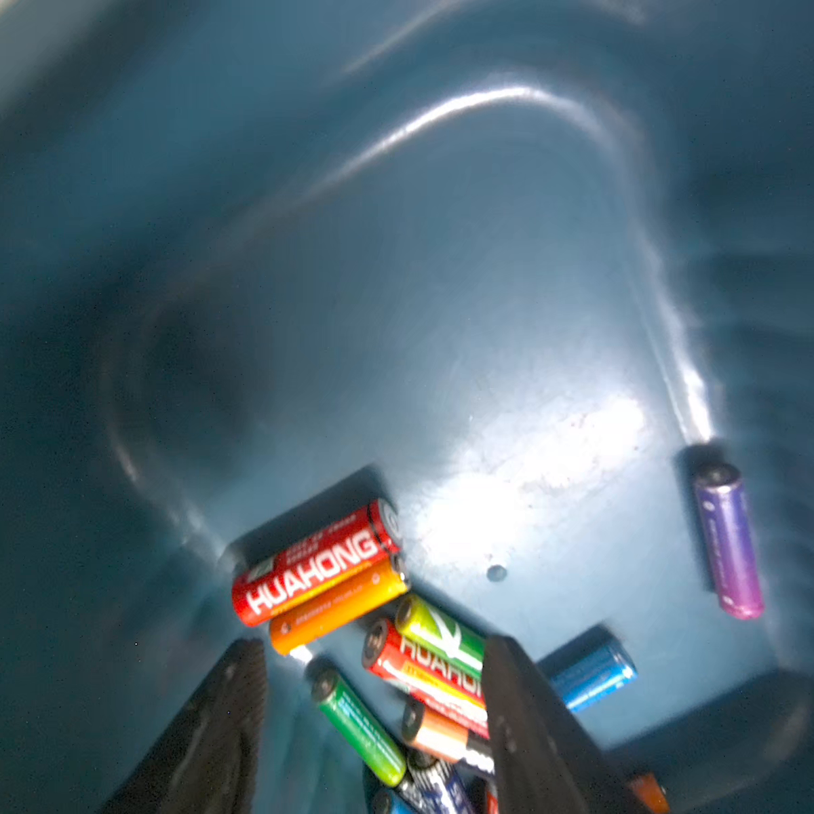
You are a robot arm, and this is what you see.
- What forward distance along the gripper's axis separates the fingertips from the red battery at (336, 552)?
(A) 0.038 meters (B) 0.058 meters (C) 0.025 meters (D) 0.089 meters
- C
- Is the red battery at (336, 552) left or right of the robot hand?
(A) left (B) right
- A
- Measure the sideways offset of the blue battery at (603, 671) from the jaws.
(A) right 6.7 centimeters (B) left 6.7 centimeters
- A
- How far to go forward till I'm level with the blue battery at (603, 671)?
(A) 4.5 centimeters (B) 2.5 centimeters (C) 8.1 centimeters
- B
